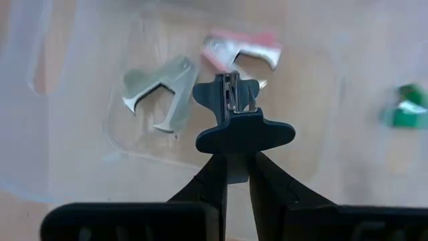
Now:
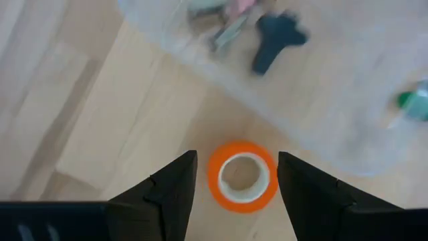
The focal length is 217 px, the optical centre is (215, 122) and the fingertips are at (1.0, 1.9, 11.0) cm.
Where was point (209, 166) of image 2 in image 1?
out of view
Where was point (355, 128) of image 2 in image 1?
[360, 177]
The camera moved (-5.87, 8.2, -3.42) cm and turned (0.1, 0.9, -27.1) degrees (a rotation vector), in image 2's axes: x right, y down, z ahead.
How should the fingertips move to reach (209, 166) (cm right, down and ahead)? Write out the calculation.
Same point in image 1: out of view, so can't triangulate
Depth ≈ 18.8 cm
Right of the camera = (x - centre x) * depth / focal length = (209 - 215) * 18.8 / 217 = -0.5 cm
Down from the camera = (y - centre y) * depth / focal length = (166 - 122) * 18.8 / 217 = 3.8 cm
Offset = (right, down, depth) - fingertips = (-0.5, 3.8, 18.8) - (1.0, 1.9, 11.0) = (-1.5, 1.9, 7.8) cm
Would the fingertips close on that exact spot? no
